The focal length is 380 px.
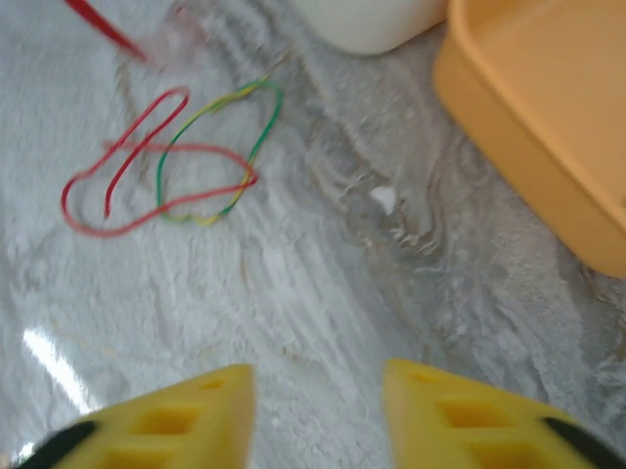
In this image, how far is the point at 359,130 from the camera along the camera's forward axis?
0.288m

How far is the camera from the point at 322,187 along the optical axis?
27.1 centimetres

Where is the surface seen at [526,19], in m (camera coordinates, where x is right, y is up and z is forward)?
(0.183, 0.186, 0.325)

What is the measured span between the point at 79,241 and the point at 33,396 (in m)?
0.092

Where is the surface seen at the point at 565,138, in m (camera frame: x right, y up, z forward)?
(0.202, 0.078, 0.304)

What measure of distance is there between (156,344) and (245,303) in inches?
2.29

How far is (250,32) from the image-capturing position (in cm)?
29.9

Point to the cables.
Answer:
[166, 161]

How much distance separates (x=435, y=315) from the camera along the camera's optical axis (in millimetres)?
257

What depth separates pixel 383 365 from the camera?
244 millimetres

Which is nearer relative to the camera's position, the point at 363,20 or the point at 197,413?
the point at 197,413

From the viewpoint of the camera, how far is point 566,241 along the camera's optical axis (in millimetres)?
267

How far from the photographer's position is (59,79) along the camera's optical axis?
10.56 inches

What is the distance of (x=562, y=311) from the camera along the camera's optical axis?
269mm

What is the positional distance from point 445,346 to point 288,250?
12.2 centimetres

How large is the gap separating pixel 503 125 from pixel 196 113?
20.9 centimetres

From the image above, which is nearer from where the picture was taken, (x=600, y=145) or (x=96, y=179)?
(x=96, y=179)

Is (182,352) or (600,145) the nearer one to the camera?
(182,352)
